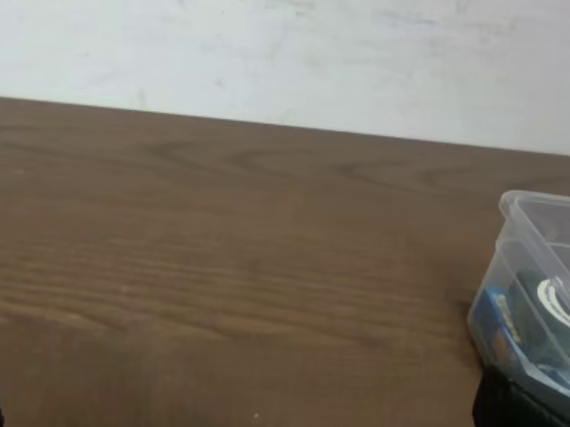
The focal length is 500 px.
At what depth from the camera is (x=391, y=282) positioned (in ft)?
1.31

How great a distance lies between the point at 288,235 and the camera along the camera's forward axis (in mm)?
426

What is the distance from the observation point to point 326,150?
0.57 metres

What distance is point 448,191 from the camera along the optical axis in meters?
0.55

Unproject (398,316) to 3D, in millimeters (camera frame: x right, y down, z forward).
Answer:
(79, 73, 369)

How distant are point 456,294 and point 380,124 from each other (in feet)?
0.93

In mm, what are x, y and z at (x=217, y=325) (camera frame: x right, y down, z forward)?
(-45, 73, 326)

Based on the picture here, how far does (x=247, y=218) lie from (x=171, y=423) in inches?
8.05

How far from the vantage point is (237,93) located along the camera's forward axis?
1.915 feet

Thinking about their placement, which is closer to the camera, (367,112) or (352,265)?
(352,265)

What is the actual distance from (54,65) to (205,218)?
28.2cm

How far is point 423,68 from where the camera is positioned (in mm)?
597

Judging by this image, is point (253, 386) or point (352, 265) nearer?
point (253, 386)

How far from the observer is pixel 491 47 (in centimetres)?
59.3

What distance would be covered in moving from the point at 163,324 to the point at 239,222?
133mm

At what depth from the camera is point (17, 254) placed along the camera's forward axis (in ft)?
1.12

